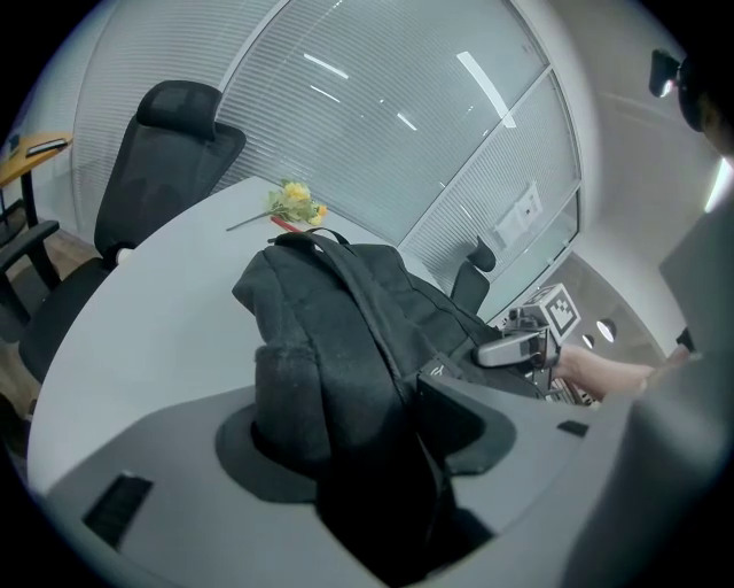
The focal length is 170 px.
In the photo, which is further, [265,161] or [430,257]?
[430,257]

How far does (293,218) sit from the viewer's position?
444 mm

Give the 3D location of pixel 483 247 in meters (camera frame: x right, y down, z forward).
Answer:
(0.732, -0.292, 0.971)

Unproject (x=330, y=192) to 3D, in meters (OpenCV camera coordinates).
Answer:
(-0.171, -0.453, 0.703)

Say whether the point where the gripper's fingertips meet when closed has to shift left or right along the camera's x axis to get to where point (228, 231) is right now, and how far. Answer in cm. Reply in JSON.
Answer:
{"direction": "left", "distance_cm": 29.2}

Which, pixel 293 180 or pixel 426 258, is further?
pixel 426 258

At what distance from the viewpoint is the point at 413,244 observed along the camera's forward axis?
97.1 centimetres

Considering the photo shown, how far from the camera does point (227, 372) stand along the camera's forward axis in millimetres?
150

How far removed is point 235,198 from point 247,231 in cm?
17.4

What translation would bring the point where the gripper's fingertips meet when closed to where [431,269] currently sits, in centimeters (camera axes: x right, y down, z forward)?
(42.2, -21.6, 102.8)

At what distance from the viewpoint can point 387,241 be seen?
940mm

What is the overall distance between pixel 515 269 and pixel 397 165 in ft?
5.02

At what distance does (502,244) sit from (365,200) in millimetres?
1121

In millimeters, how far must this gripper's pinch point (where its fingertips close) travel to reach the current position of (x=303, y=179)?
810

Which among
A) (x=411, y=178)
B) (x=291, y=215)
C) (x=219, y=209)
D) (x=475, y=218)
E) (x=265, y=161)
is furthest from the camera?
(x=475, y=218)

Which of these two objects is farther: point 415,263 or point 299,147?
point 415,263

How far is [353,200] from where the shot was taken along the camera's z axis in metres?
0.75

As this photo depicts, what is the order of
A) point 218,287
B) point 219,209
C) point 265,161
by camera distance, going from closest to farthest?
point 218,287
point 219,209
point 265,161

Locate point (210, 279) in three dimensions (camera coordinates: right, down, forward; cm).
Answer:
(-23.6, -2.0, 20.4)

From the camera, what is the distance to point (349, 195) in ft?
2.40

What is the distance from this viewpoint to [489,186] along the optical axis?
0.80m

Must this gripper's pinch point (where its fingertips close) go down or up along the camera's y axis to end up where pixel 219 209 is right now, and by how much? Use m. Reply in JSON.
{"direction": "up", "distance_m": 0.247}

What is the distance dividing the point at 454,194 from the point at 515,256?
3.227 ft

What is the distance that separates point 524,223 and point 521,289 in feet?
3.74

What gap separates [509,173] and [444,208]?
0.52 m

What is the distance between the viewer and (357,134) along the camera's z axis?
1.831 ft

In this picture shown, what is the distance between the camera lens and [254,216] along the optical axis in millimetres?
363
